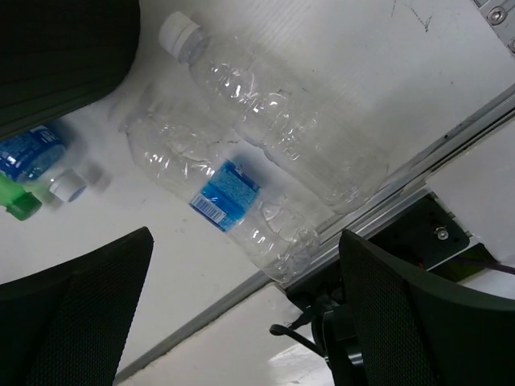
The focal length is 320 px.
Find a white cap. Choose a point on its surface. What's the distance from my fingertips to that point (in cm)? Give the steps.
Where the fingertips would meet: at (244, 232), depth ~ 14.9 cm
White cap: at (178, 27), depth ~ 27.4 cm
Forward = object depth - fingertip depth = 27.4 - 14.9 = 12.5 cm
Right of the fingertips ~ -6.4 cm
Down from the fingertips ~ -16.6 cm
Straight-line distance = sqrt(forward**2 + right**2 + down**2) = sqrt(12.5**2 + (-6.4)**2 + (-16.6)**2) = 21.7 cm
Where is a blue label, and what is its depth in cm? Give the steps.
Position in the image: (229, 193)
Opposite edges: (208, 219), (245, 175)
Apparent span = sqrt((245 - 208)**2 + (219 - 175)**2) = 57 px
Actual span ~ 5.3 cm
Distance from the camera = focal length * actual span / apparent span = 320 * 5.3 / 57 = 29.8 cm
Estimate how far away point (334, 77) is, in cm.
27.3
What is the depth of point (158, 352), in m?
0.502
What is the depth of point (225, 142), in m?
0.318
